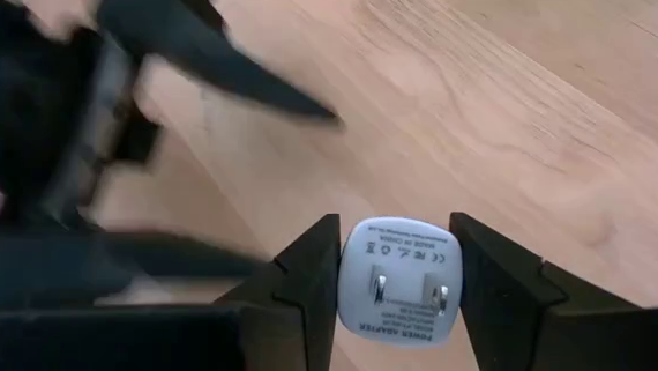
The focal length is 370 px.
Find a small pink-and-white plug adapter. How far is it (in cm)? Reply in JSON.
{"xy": [398, 281], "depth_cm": 8.9}
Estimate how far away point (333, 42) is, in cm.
19.0
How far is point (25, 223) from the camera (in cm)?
11.4
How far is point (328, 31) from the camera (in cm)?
19.3
